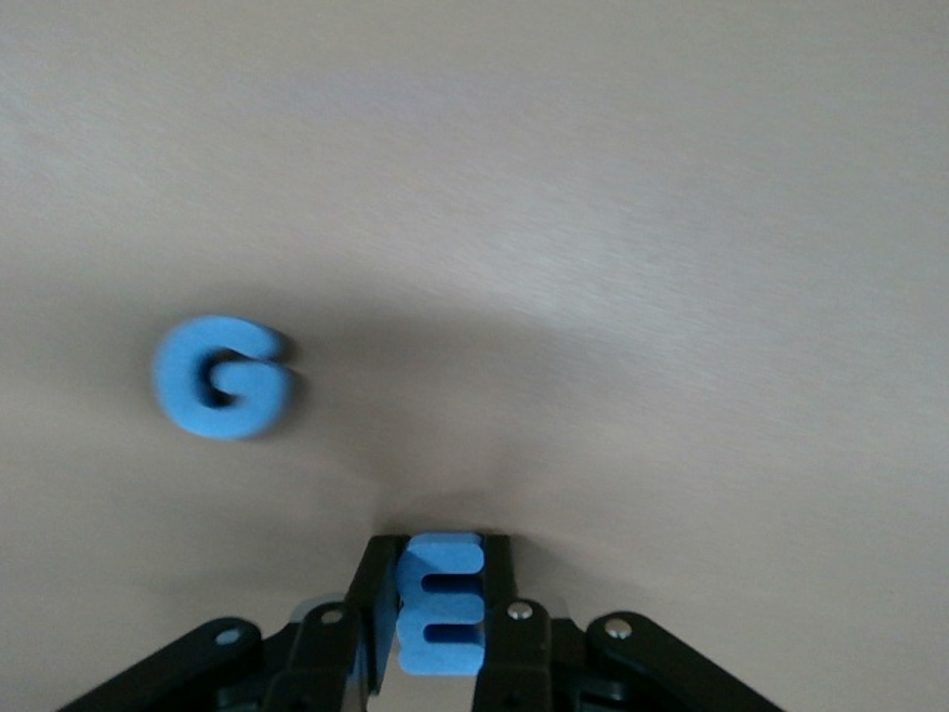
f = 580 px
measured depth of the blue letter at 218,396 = 150mm
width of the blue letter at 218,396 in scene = 34mm
